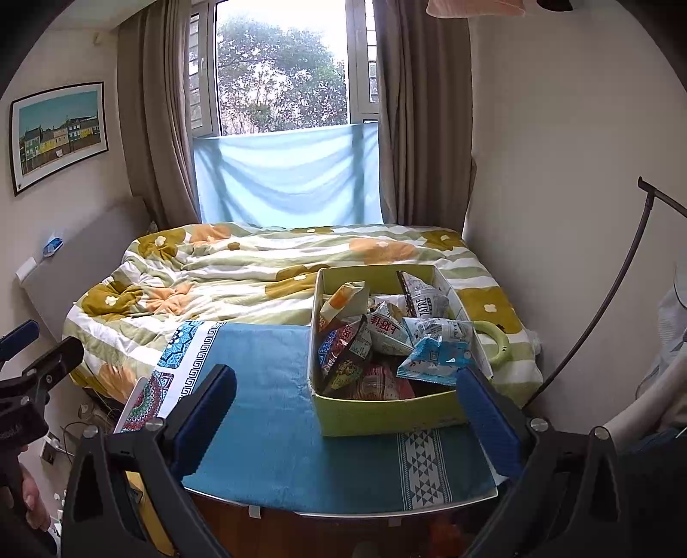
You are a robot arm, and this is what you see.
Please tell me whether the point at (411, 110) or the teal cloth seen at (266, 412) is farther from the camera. point at (411, 110)
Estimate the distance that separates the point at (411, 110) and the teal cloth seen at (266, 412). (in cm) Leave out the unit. 141.9
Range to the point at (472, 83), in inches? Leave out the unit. 38.1
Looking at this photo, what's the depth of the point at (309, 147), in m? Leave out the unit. 1.385
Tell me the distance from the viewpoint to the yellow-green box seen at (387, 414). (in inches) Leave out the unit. 11.8
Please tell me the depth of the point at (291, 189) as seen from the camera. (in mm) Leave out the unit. 1515
